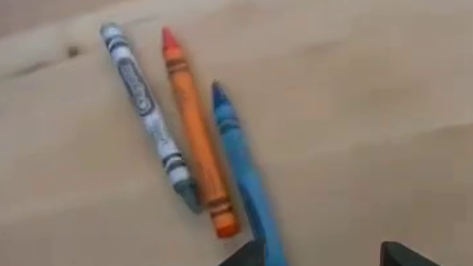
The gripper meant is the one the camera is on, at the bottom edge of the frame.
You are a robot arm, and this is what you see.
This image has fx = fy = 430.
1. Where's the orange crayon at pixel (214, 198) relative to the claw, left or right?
left
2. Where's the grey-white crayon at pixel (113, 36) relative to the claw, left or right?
left
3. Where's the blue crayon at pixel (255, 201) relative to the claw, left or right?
left
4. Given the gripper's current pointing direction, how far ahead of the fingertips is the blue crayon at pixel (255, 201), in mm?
48 millimeters
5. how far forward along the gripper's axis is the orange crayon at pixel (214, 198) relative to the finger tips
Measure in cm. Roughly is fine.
5 centimeters
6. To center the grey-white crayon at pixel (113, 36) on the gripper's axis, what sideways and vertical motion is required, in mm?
86 millimeters to the left, then 55 millimeters up
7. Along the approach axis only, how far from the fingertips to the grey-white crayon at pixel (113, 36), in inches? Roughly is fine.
4 inches
